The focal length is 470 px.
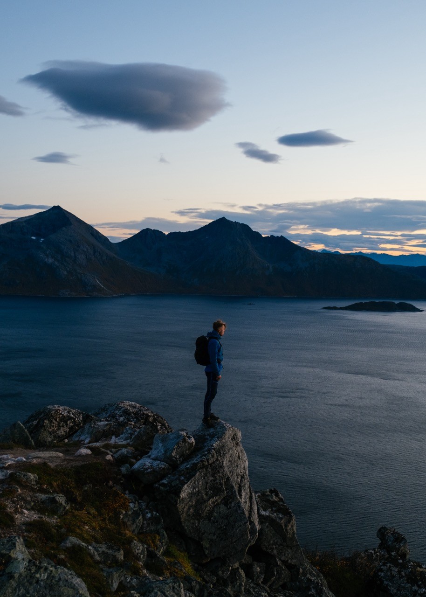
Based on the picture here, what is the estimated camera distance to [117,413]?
25578mm

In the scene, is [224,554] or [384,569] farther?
[384,569]

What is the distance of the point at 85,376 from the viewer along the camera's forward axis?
7506cm

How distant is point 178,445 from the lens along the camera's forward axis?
1755cm

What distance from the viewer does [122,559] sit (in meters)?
13.3

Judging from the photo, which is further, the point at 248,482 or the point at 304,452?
the point at 304,452

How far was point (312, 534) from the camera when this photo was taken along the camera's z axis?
2919 centimetres

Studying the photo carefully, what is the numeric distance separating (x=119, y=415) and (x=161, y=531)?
10245 mm

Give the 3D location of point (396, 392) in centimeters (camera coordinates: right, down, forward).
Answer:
(2787, 1423, 7119)

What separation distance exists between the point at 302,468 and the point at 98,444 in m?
23.6

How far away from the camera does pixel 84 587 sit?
10.9 m

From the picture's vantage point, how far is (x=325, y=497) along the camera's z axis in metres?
34.2

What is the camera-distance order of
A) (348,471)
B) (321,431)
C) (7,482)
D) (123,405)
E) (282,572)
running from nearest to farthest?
1. (7,482)
2. (282,572)
3. (123,405)
4. (348,471)
5. (321,431)

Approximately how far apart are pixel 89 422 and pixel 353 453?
95.3 feet

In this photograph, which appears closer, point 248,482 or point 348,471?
point 248,482

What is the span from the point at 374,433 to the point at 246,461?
114 ft

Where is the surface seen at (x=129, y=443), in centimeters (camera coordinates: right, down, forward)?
(-377, 653, 2114)

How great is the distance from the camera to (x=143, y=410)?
26094 mm

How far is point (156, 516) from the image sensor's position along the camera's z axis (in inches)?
634

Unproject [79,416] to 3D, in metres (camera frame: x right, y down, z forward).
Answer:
(-7.19, 6.31, 25.19)

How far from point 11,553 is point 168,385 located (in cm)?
5912

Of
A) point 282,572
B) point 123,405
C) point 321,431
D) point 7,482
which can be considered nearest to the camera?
point 7,482

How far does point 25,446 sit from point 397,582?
680 inches
